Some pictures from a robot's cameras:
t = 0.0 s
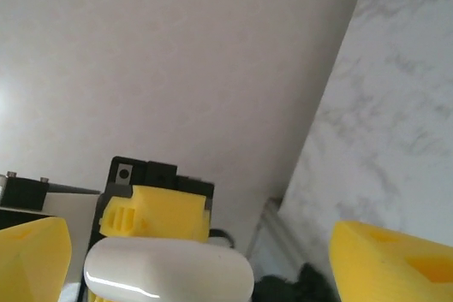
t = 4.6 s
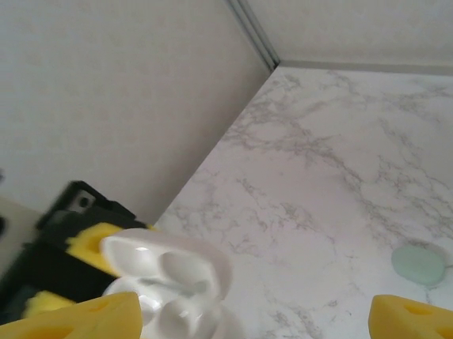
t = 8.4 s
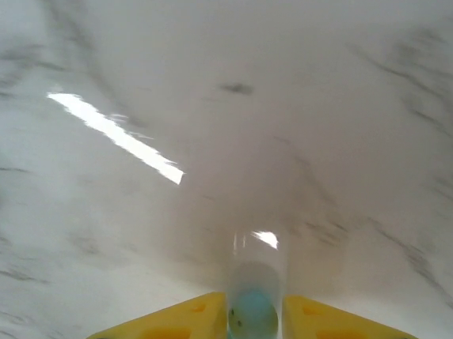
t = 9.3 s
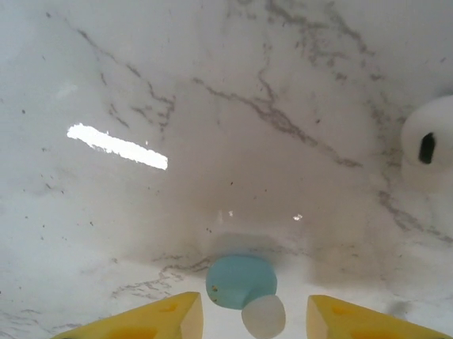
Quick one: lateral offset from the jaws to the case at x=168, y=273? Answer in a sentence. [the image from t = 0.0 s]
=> The lateral shift required before the jaws line up with the case at x=168, y=273 is 10 mm left.
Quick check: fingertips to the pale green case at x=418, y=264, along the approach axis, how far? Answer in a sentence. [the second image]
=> Along the tool axis, the pale green case at x=418, y=264 sits beyond the tool tip by 241 mm.
